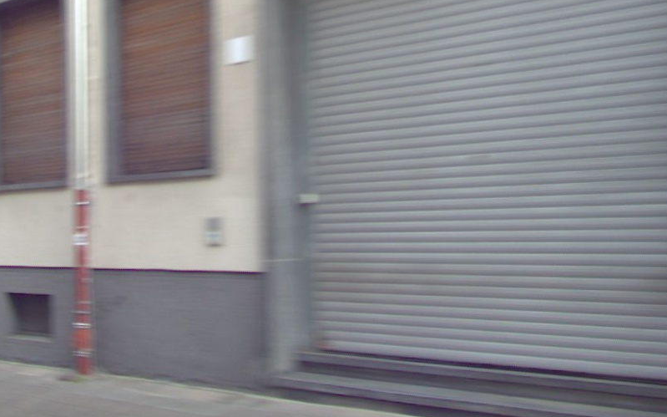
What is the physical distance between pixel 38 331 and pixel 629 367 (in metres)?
5.52

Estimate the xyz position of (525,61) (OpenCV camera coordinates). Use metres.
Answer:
(1.30, -1.00, 6.27)

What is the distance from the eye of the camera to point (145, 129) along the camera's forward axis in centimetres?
766

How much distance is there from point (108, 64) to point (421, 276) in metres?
3.50

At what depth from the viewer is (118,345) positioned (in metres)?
7.59

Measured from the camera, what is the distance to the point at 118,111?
25.4 ft

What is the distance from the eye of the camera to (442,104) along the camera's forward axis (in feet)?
21.5

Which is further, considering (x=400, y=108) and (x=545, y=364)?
(x=400, y=108)

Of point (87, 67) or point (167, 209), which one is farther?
point (87, 67)

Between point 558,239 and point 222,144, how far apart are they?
2.69m

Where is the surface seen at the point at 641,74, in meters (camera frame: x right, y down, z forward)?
(1.94, -0.84, 5.93)

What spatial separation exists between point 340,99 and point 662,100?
7.48 ft

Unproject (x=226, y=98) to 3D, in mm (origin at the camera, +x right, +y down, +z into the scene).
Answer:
(-901, -906, 7028)

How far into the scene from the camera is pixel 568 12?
20.2 ft

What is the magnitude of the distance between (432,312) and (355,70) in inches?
77.1

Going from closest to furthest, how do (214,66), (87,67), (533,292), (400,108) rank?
(533,292) < (400,108) < (214,66) < (87,67)

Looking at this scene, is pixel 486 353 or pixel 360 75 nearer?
pixel 486 353

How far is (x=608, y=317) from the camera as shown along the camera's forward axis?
19.7 ft

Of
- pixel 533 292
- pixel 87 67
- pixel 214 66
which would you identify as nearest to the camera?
pixel 533 292

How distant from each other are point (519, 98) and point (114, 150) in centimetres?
366

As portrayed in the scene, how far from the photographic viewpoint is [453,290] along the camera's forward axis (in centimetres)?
648

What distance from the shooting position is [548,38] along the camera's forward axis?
6174mm

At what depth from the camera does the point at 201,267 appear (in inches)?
279
